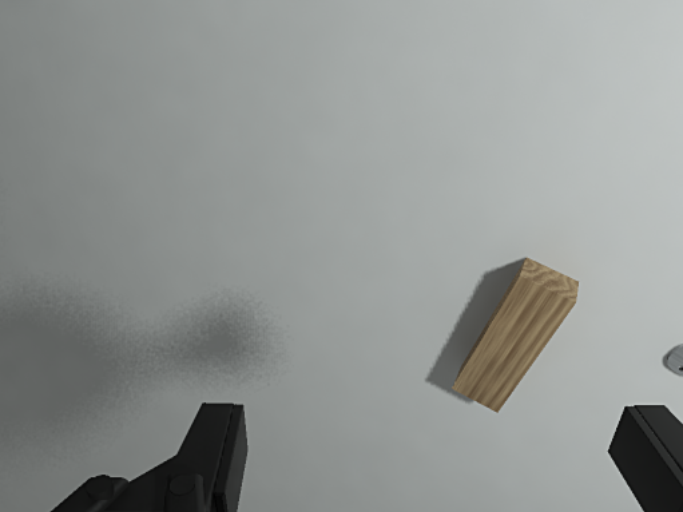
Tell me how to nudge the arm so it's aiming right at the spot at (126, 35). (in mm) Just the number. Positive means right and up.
[-170, 60]
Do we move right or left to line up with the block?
right
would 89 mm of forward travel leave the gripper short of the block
yes
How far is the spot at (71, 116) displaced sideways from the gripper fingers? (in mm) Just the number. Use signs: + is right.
-239
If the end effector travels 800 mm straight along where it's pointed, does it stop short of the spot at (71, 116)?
no
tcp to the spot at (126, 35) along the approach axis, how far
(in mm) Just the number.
344
